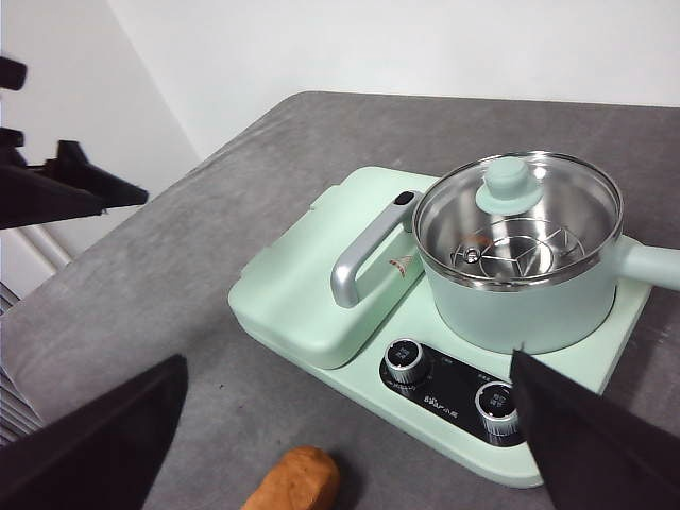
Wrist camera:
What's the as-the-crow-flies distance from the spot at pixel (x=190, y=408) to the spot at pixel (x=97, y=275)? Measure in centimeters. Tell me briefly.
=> Somewhere around 38 centimetres.
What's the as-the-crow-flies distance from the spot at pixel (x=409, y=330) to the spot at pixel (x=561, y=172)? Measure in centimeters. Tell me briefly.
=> Somewhere around 19 centimetres.
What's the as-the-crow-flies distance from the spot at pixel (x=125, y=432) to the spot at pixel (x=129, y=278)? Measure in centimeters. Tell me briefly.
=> Somewhere around 72 centimetres.
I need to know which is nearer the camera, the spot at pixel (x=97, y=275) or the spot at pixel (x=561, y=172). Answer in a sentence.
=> The spot at pixel (x=561, y=172) is nearer.
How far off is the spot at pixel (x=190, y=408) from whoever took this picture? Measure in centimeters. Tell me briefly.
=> Close to 53 centimetres.
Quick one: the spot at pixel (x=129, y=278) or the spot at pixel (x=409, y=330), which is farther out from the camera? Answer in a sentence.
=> It would be the spot at pixel (x=129, y=278).
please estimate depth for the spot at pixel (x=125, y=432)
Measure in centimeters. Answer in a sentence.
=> It's roughly 9 centimetres from the lens.
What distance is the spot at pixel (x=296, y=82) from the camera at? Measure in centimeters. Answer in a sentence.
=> The camera is 110 centimetres from the spot at pixel (x=296, y=82).
